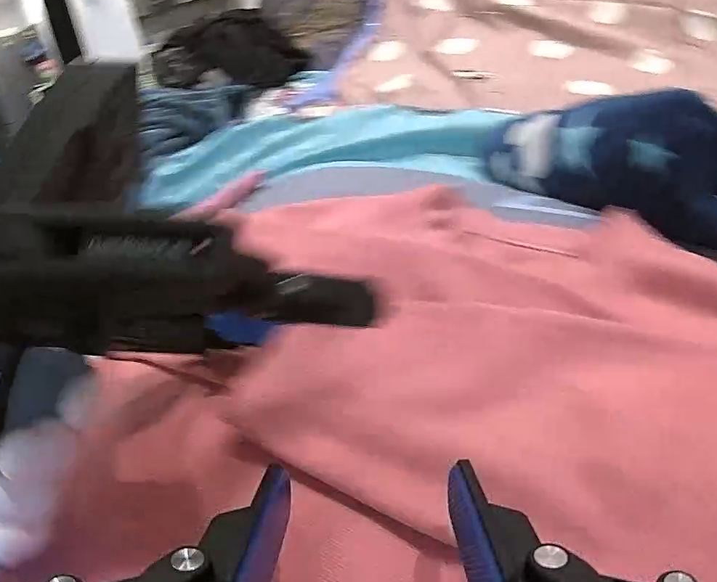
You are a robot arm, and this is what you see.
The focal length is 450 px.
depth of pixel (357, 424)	16.9 cm
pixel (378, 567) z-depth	12.2 cm
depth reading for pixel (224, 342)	21.1 cm
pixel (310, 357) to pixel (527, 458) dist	10.4 cm
